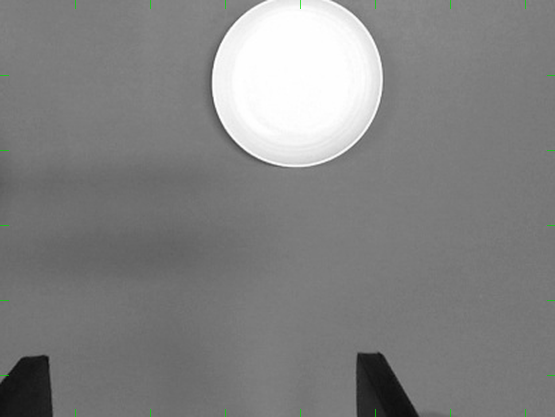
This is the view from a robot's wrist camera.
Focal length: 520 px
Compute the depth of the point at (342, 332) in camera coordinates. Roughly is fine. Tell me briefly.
Maybe 703 mm.
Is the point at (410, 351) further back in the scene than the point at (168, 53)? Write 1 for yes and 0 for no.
1
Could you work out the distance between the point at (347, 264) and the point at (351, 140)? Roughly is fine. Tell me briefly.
They're about 162 mm apart.
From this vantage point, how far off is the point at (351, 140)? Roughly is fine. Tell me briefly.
It's about 622 mm away.
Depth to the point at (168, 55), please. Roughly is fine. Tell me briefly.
599 mm or so.
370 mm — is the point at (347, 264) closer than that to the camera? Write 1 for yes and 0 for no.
0
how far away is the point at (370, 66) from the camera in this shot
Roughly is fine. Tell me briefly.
608 mm or so.
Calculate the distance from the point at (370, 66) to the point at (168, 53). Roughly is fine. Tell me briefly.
About 238 mm, straight-line.
